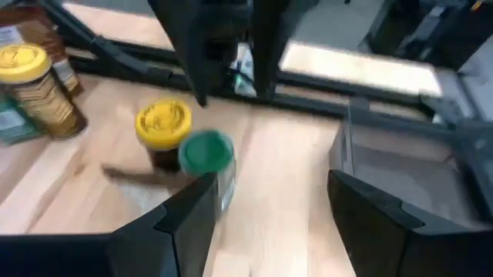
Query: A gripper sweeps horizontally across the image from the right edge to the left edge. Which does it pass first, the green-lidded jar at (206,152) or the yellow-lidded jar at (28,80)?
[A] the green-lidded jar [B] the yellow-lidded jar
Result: A
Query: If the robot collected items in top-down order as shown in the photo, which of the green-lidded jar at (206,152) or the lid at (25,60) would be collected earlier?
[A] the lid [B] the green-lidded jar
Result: A
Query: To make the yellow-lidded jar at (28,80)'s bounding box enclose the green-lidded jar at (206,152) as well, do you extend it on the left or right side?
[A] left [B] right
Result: B
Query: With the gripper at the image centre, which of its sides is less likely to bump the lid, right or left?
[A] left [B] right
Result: B
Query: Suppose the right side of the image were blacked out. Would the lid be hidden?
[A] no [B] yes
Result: A
